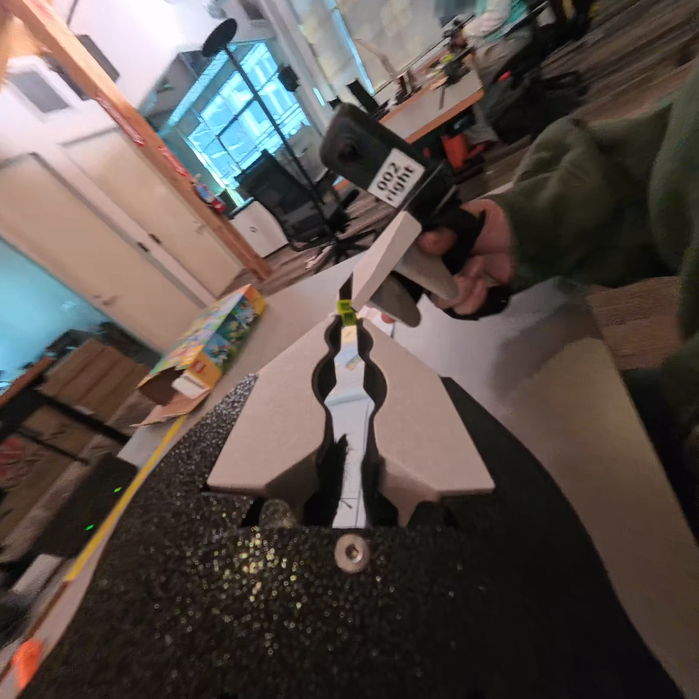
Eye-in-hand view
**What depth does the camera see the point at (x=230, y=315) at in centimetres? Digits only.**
61

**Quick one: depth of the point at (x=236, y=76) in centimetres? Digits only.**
498

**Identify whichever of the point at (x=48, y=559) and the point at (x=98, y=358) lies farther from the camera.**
point at (x=98, y=358)

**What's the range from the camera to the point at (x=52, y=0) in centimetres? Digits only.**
326

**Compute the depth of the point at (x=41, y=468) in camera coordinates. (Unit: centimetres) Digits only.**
280

